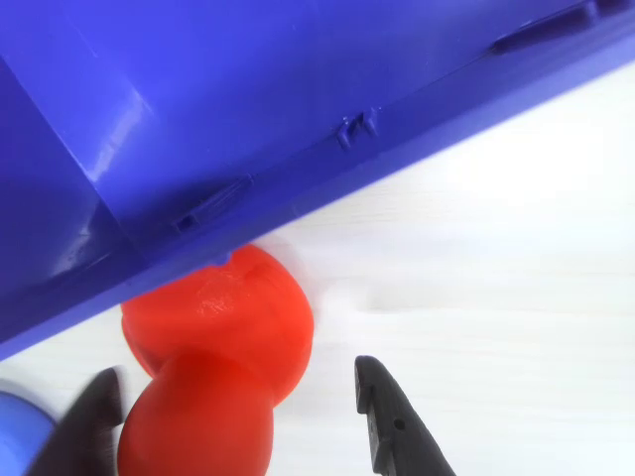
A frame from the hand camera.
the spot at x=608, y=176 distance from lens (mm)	98
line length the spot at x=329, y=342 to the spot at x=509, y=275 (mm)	62
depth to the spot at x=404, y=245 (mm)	113
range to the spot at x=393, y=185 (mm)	110
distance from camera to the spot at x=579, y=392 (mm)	111
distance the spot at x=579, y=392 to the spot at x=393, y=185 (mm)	90
